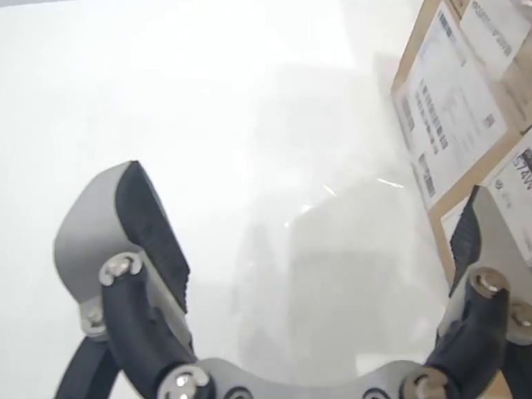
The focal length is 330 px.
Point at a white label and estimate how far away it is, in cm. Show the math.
Location: (496, 28)
Edge pixels: (470, 43), (515, 6)
Apparent span = √((515 - 470)² + (43 - 6)²) = 58 px
True span ≈ 3.0 cm
Depth = focal length × true span / apparent span = 330 × 3.0 / 58 = 17.1 cm
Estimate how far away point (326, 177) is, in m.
0.243
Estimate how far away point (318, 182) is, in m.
0.240
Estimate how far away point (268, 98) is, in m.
0.275
